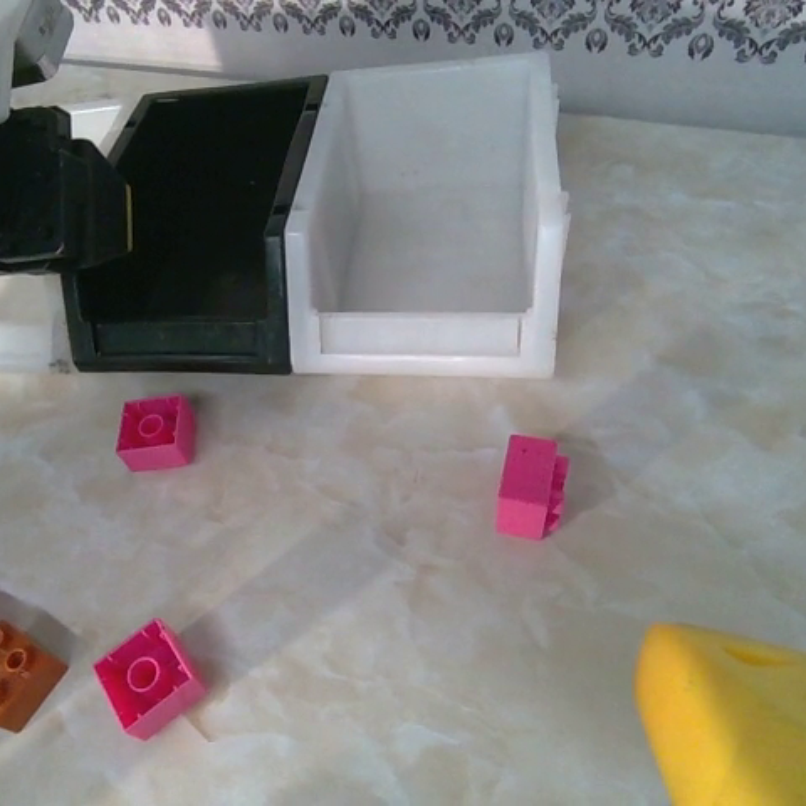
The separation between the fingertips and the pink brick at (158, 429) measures 25.4 centimetres.
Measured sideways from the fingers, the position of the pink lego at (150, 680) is 6.3 centimetres left.
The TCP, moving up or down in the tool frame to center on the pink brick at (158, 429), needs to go 8.1 centimetres down.
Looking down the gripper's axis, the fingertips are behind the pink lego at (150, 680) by 11.8 centimetres.
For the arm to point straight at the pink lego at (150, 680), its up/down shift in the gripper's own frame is 13.6 centimetres down.
